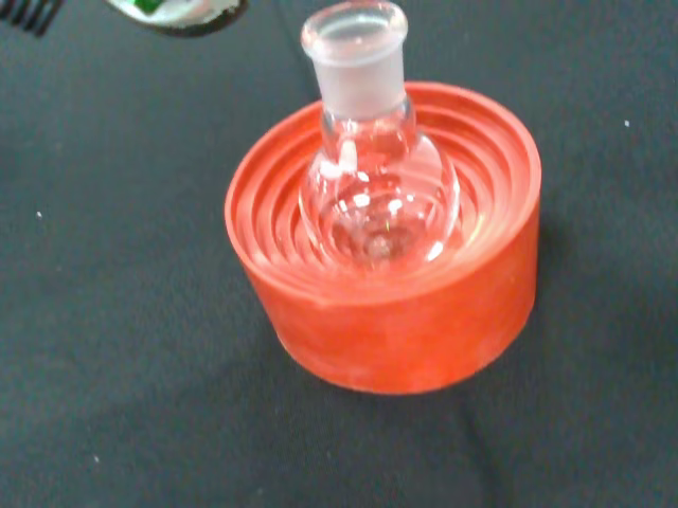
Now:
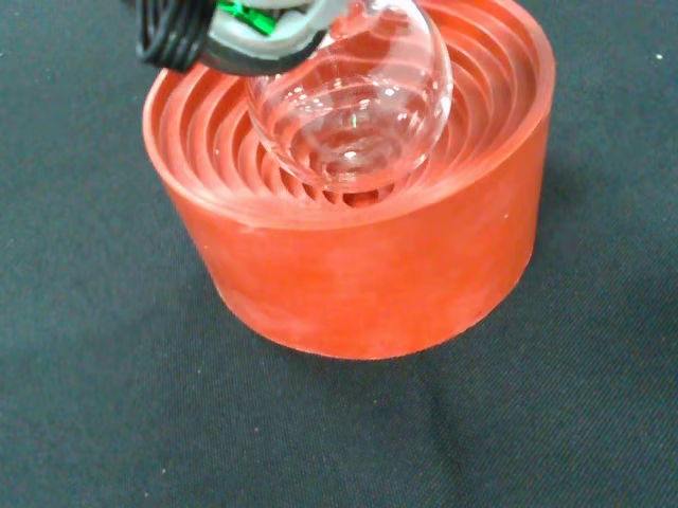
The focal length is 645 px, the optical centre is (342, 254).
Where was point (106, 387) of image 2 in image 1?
[203, 429]
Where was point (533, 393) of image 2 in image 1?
[544, 411]
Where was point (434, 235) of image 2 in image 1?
[460, 297]
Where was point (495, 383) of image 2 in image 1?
[514, 406]
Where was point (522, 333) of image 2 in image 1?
[532, 364]
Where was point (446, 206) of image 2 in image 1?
[468, 276]
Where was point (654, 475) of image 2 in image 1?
[641, 469]
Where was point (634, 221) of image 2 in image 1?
[614, 266]
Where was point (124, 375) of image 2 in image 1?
[216, 418]
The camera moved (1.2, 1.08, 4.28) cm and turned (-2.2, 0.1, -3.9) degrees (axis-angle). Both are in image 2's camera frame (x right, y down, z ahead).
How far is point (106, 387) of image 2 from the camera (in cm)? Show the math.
In image 1: (203, 429)
Lens distortion: small
Without the rotation = (203, 429) rotated by (2.2, -0.1, 3.9) degrees = (192, 393)
Disparity in x = 192 - 106 = 86 px
Pixels from centre = 192 - 342 = -150 px
Depth = (focal length × move right - pixels from centre × move ahead) / disparity = (645 × 1.2 - (-150) × 4.28) / 86 = (774 - (-642)) / 86 = 1416 / 86 = 16.5 cm
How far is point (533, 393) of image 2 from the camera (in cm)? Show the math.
In image 1: (544, 411)
Lens distortion: small
Without the rotation = (544, 411) rotated by (2.2, -0.1, 3.9) degrees = (531, 398)
Disparity in y = 398 - 393 = 5 px, too small to triangulate
Depth ≈ 14.7 cm
